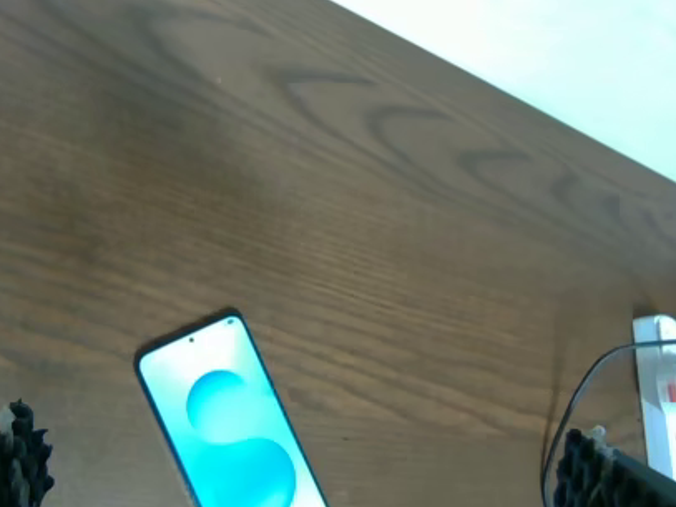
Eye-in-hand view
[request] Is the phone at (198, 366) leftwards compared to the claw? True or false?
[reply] True.
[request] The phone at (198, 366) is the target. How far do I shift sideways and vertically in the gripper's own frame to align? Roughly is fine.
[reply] Shift 3 inches to the left and 5 inches down.
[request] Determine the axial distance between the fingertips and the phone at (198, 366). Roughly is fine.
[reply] Something like 8 inches.
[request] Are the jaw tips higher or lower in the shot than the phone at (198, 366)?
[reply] In the shot, the jaw tips appear lower than the phone at (198, 366).
